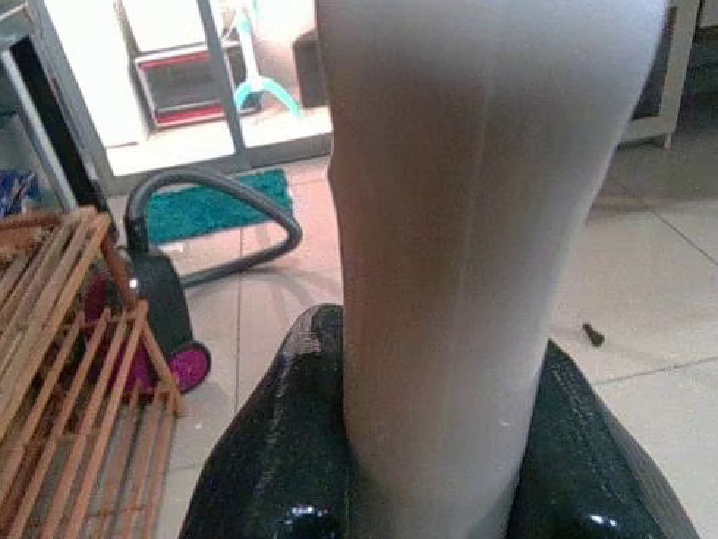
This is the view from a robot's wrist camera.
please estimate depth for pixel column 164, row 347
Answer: 110.6 cm
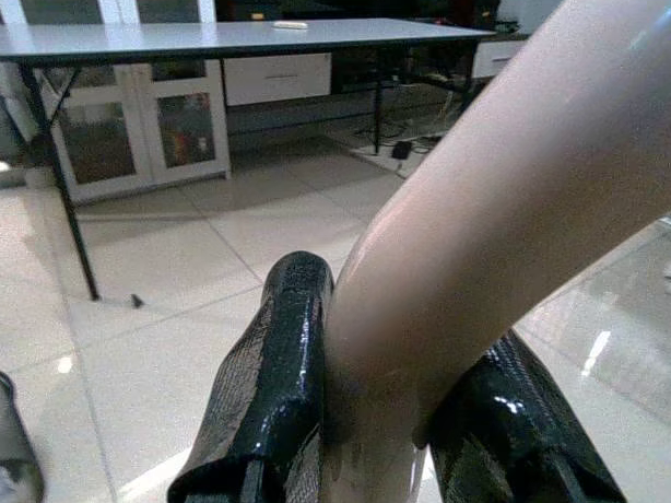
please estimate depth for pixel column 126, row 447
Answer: 89.8 cm
